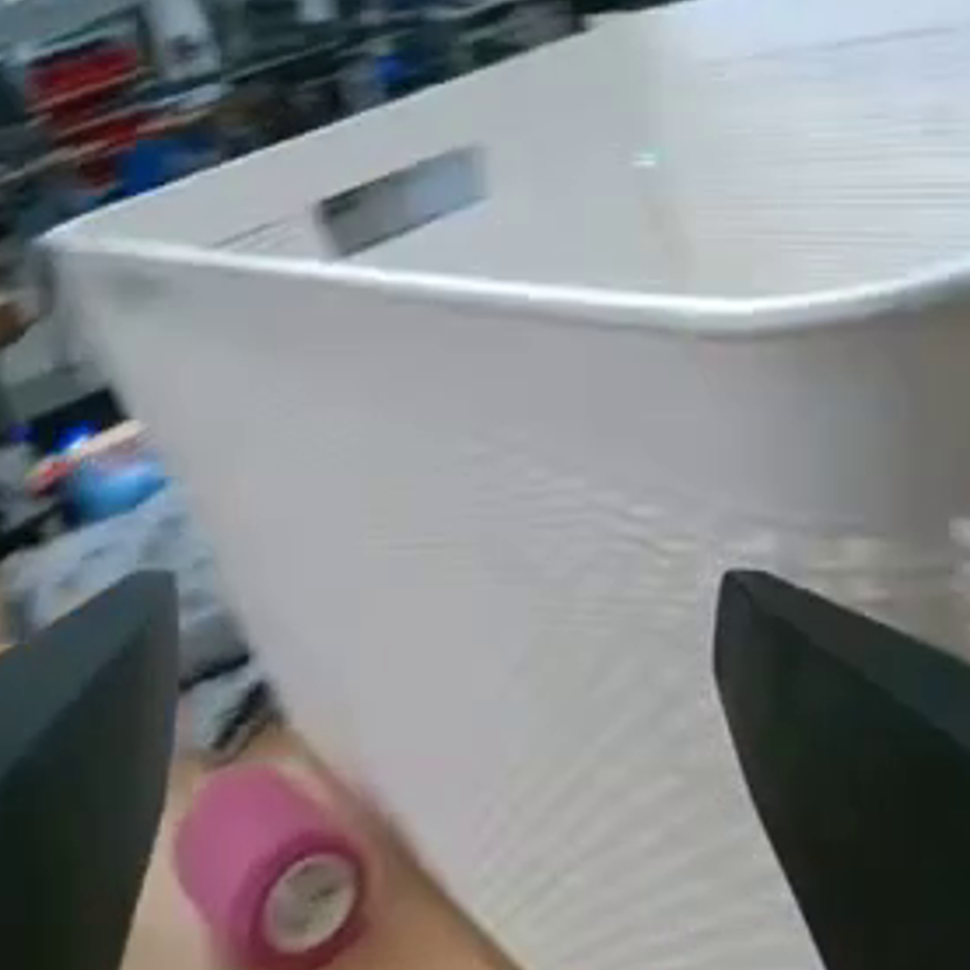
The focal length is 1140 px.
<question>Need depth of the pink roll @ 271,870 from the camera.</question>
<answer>Around 33.0cm.</answer>
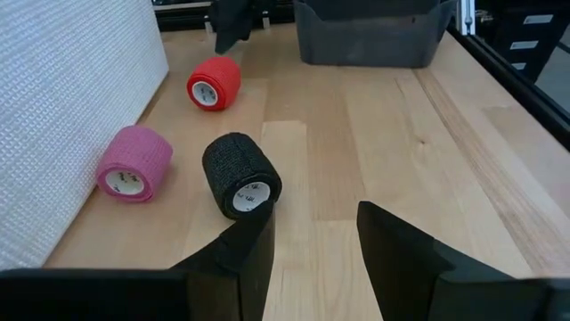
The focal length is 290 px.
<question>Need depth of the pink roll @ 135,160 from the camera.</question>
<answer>Around 23.9cm.</answer>
